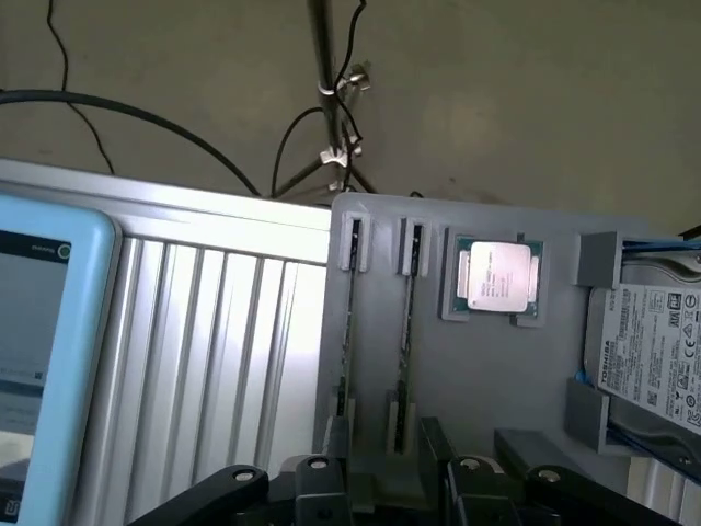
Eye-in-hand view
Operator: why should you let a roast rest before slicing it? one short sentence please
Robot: resting helps the meat hold onto its juices when you cut it.
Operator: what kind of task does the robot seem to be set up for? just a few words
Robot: handling or sorting computer parts
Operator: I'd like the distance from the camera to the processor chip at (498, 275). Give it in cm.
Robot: 26.4 centimetres or so.
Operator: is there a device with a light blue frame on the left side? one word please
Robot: yes
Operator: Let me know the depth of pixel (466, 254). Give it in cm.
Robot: I'd say 26.5 centimetres.
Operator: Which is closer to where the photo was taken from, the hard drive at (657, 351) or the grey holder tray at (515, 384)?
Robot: The hard drive is nearer.
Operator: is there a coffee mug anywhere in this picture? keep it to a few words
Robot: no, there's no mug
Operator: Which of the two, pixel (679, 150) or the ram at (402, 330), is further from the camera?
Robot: pixel (679, 150)
